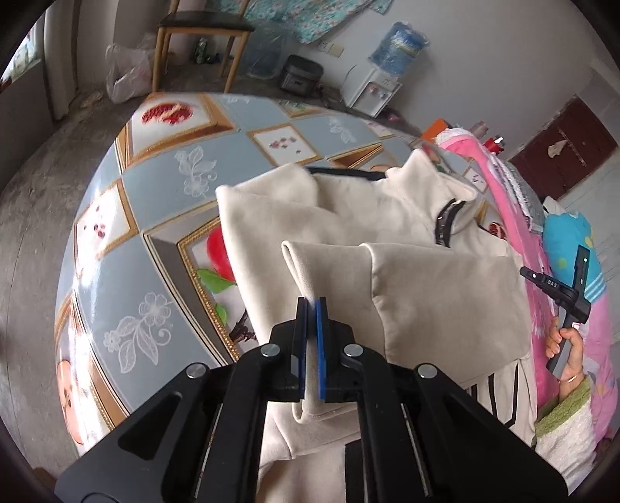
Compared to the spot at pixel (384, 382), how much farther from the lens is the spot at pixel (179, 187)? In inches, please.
4.4
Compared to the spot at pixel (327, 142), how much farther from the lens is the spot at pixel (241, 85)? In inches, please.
31.2
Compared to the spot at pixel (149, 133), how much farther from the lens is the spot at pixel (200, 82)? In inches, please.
30.4
